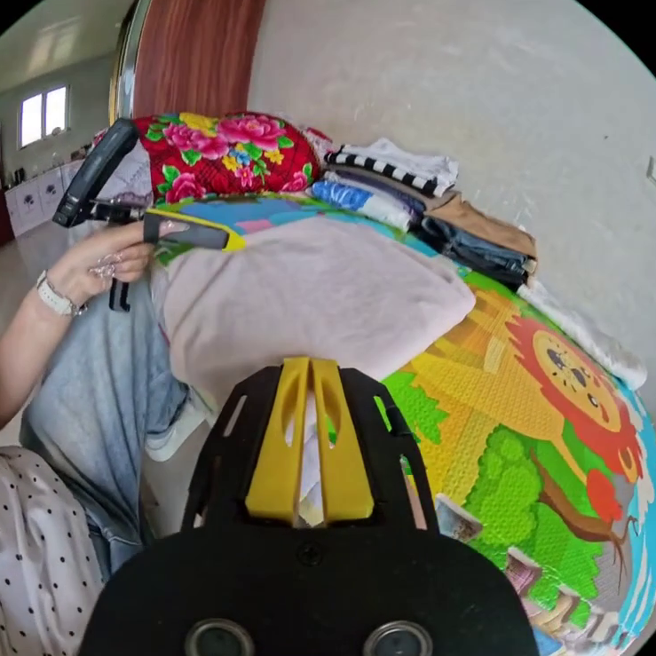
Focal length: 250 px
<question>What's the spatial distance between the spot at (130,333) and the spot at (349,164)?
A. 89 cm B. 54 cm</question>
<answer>A</answer>
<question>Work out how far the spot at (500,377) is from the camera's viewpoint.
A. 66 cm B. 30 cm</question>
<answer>B</answer>
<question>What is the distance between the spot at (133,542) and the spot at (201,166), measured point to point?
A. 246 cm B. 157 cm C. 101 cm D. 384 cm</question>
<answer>C</answer>
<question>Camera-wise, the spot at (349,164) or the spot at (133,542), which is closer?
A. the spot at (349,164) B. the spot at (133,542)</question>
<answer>B</answer>
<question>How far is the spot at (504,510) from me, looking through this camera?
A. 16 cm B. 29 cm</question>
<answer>A</answer>
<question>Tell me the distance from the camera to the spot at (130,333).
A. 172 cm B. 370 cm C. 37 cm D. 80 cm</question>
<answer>C</answer>
